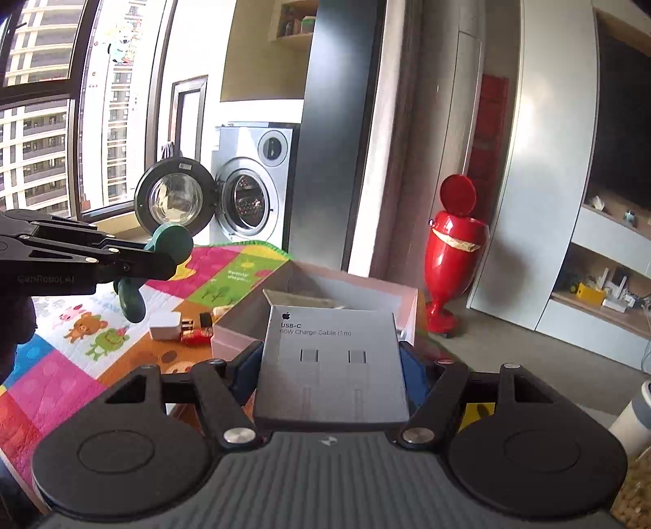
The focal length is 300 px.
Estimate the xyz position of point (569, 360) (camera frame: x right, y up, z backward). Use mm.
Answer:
(1303, -468, -1213)

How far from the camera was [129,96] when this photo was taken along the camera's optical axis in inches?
64.84

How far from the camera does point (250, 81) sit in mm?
1606

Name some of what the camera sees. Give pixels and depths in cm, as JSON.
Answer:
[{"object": "play mat", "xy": [102, 366], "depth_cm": 27.6}, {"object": "open box", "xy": [358, 285], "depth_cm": 43.6}, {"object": "charger plug", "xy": [165, 326], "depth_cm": 34.0}, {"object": "bin", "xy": [454, 261], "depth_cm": 116.5}, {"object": "battery", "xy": [197, 336], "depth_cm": 35.3}, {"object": "washing machine", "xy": [252, 183], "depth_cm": 159.9}]

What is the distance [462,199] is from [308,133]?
2.564 feet

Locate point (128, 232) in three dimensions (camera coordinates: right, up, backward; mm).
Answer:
(-1555, 322, -1958)

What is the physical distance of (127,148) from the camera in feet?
6.096

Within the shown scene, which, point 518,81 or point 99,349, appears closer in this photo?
point 99,349

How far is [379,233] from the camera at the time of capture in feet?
4.366

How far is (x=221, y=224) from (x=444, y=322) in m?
1.365

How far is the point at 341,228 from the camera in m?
1.378

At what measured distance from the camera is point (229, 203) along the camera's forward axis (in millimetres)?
1712

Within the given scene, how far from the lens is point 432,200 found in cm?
135.2

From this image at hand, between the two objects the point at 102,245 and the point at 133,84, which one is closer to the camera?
the point at 102,245

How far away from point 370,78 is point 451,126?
44.0cm

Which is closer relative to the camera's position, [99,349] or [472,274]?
[99,349]

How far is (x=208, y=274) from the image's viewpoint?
1.713ft

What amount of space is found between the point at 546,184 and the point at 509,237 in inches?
14.11
